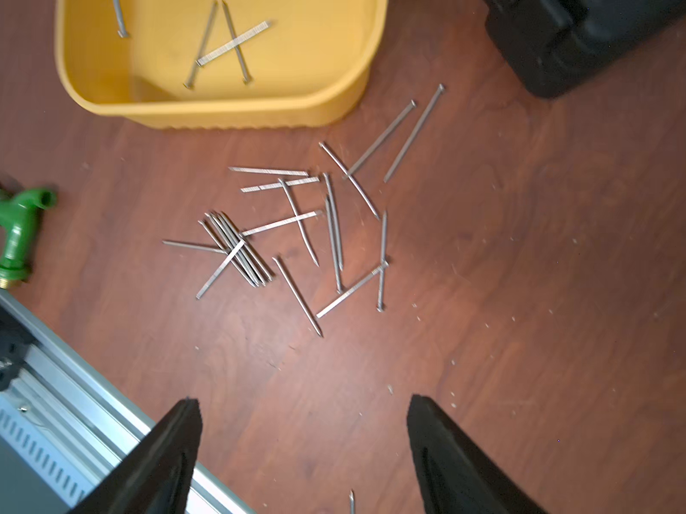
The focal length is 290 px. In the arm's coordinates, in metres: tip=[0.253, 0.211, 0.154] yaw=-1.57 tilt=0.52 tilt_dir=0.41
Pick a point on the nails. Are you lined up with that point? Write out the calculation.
Nails: pixel (240, 249)
Where the gripper would land: (346, 321)
Offset right in the image ≈ -0.092 m
Offset up in the image ≈ 0.054 m
Image right, in the arm's axes = (cos(yaw), sin(yaw)) = (cos(-1.57), sin(-1.57)) = (0.001, -1.000)
Image up, in the arm's axes = (-sin(yaw), cos(yaw)) = (1.000, 0.001)
Move = offset right · image right + offset up · image up = -0.092 · (0.001, -1.000) + 0.054 · (1.000, 0.001) = (0.054, 0.092) m
New position = tip + move = (0.253, 0.211) + (0.054, 0.092) = (0.307, 0.303) m
Length of the move = √(0.054² + 0.092²) = 0.107 m
Lined up (within 0.02 m)? 0.107 ≥ 0.02, so no
